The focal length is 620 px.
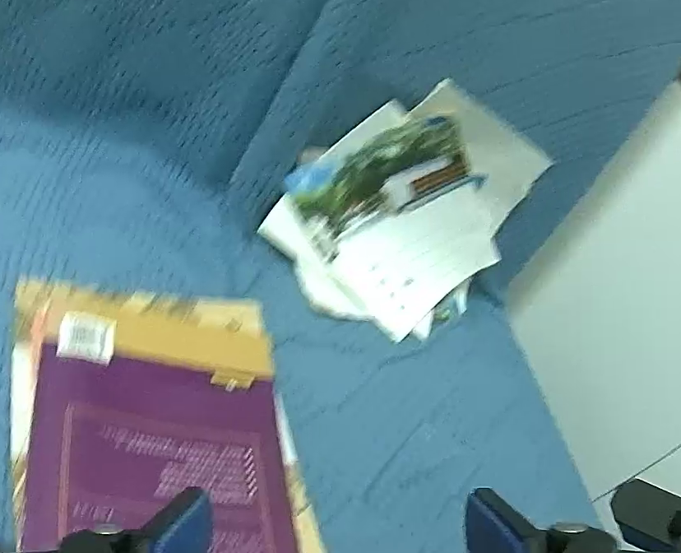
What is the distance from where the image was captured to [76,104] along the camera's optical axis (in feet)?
1.787

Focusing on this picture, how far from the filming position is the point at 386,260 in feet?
2.070

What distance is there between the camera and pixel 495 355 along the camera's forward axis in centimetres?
68.0

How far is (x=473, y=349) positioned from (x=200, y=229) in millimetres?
310

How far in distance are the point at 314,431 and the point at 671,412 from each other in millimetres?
438

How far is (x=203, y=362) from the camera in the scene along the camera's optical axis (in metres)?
0.429

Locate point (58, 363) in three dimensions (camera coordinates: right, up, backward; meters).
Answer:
(-0.177, -0.050, -0.368)

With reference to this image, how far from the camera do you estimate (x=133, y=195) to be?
0.547 m

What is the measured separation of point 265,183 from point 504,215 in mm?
265

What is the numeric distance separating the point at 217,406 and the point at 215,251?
0.612ft

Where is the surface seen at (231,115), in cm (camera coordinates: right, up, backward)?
(-9.9, 15.1, -56.9)

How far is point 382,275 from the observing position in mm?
628

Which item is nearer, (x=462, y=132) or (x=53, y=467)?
(x=53, y=467)

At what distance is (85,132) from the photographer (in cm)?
56.4

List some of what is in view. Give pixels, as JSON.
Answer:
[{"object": "books", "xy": [161, 490]}]

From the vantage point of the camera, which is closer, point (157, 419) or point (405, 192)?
point (157, 419)

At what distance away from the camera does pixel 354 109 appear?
57.6 centimetres

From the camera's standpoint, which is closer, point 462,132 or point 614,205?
point 462,132
